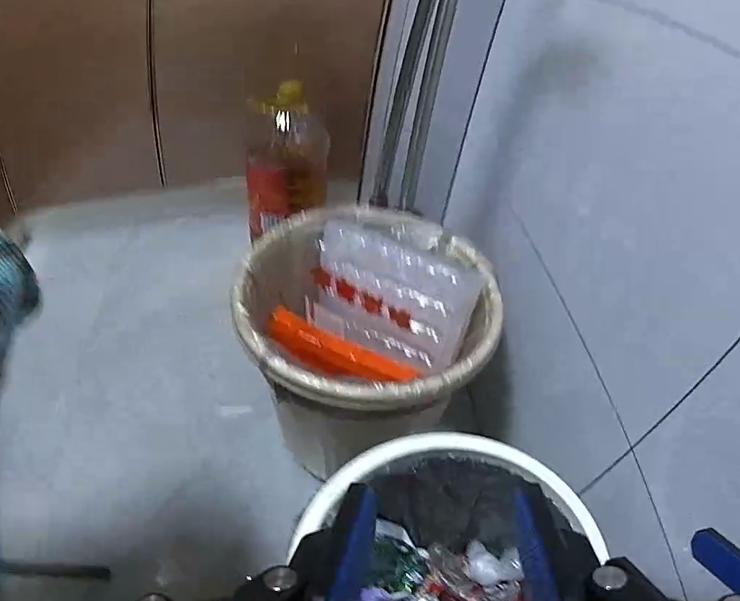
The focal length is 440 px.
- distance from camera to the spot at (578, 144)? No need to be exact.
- Roughly 39cm.
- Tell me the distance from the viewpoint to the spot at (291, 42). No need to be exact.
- Depth: 73cm.
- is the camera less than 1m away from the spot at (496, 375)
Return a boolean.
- true
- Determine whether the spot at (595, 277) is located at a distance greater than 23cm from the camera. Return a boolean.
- true
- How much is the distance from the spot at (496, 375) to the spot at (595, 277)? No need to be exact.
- The distance is about 26cm.
